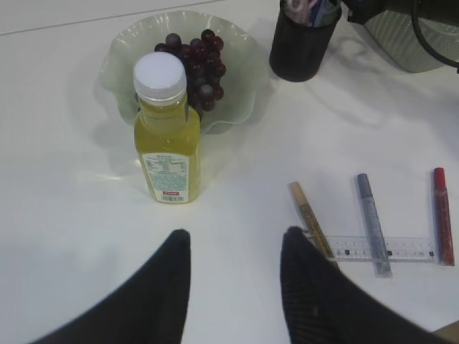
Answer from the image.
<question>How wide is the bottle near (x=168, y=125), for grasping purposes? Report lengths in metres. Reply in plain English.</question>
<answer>To fit around the bottle near (x=168, y=125), the fingers should spread 0.059 metres.</answer>
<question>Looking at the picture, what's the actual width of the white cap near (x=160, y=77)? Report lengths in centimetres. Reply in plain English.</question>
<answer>Side to side, the width of the white cap near (x=160, y=77) is about 3.9 centimetres.</answer>
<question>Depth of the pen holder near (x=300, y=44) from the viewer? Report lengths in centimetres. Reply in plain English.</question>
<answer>The camera sees the pen holder near (x=300, y=44) at a depth of 48.5 centimetres.</answer>
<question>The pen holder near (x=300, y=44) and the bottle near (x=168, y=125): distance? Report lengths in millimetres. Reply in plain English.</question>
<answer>Between the pen holder near (x=300, y=44) and the bottle near (x=168, y=125), the distance is 268 millimetres.</answer>
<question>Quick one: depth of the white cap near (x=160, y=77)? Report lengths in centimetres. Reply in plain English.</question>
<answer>The white cap near (x=160, y=77) has a depth from the camera of 26.7 centimetres.</answer>
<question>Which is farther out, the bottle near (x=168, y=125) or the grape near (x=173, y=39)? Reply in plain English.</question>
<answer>Out of the bottle near (x=168, y=125) and the grape near (x=173, y=39), the one further from the camera is the grape.</answer>
